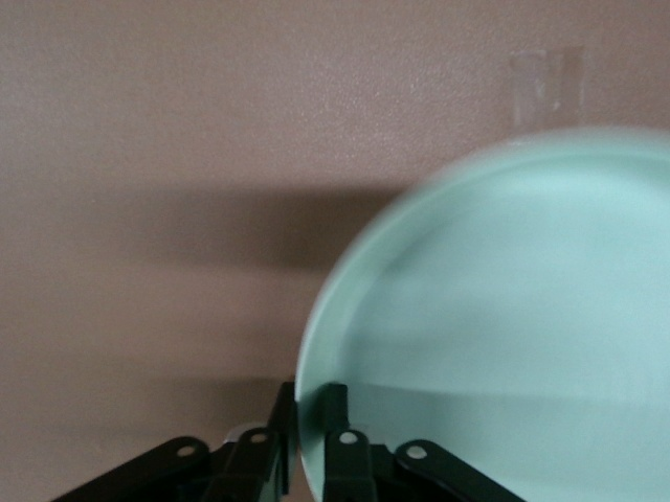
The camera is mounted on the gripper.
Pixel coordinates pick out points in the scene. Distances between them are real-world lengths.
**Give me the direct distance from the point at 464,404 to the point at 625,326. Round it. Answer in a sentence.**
The actual distance between the point at 464,404 and the point at 625,326 is close to 0.06 m.

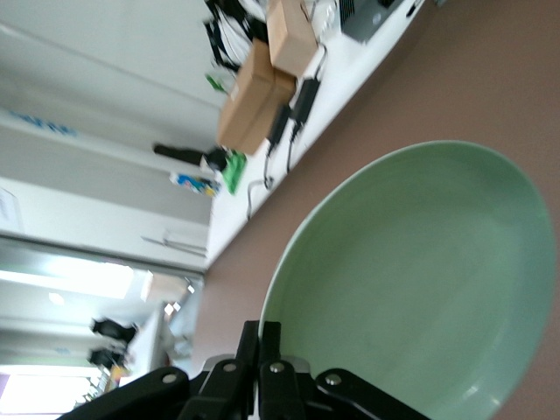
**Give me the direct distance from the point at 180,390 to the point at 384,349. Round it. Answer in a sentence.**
The actual distance between the point at 180,390 and the point at 384,349 is close to 0.13 m.

